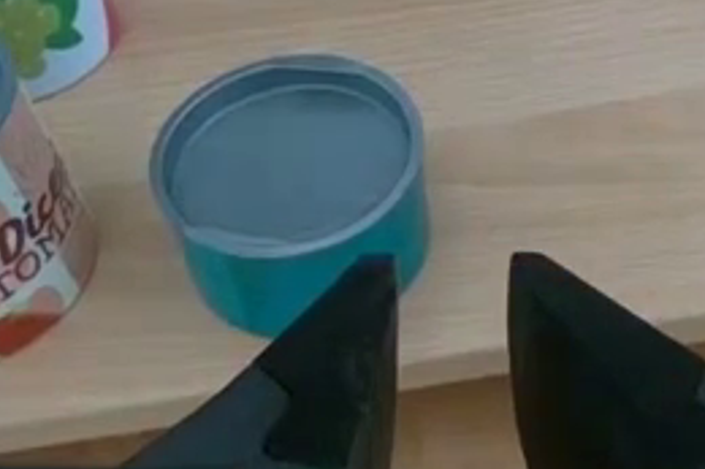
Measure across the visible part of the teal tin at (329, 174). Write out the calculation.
Actual size ≈ 6.0 cm
Edge pixels: (174, 233), (422, 139)
Size in the image = √((422 - 174)² + (233 - 139)²) = 265 px
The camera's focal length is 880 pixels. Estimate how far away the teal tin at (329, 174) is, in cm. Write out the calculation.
Depth = focal length · actual size / size in the image = 880 · 6.0 / 265 = 19.9 cm
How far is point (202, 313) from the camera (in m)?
0.213
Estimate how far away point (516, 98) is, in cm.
25.6
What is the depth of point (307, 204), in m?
0.200
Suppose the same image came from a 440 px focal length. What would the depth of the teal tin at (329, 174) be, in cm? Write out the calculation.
Depth = focal length · actual size / size in the image = 440 · 6.0 / 265 = 10.0 cm
